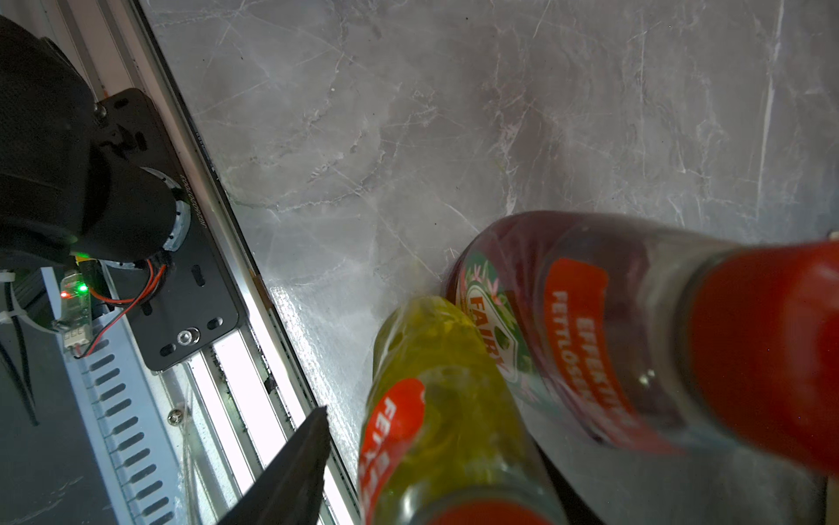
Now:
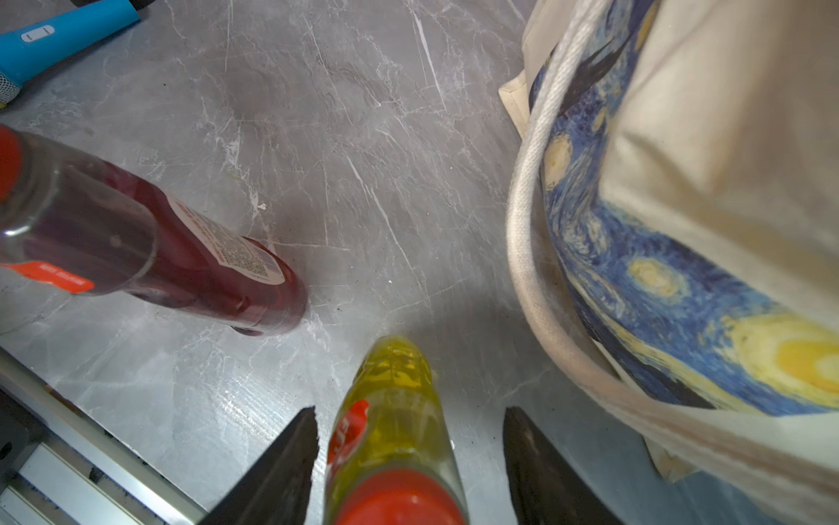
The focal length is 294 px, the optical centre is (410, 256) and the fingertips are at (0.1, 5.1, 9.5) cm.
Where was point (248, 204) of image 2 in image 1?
[503, 206]
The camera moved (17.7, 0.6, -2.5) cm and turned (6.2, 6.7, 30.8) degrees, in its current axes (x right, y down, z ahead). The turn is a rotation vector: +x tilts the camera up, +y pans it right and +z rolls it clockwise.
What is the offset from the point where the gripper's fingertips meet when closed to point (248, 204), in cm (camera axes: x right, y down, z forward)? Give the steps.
Same point in image 1: (503, 206)
Lens distortion: small
With the camera's turn undone = (503, 206) rotated by (-6.2, -6.7, -30.8) degrees = (438, 208)
Parallax in x = 438 - 248 = 190 px
Pixels from centre = 438 - 410 = 28 px
Depth = (focal length * move right - pixels from centre * move ahead) / parallax = (294 * 17.7 - 28 * (-2.5)) / 190 = (5203.8 - (-70)) / 190 = 5273.8 / 190 = 27.8 cm
Right of the camera ~ -15.3 cm
Down from the camera ~ -4.6 cm
Offset = (right, down, depth) - fingertips = (-15.3, -4.6, 27.8) - (0.1, 5.1, 9.5) = (-15.4, -9.7, 18.3) cm
Between the fingers? no
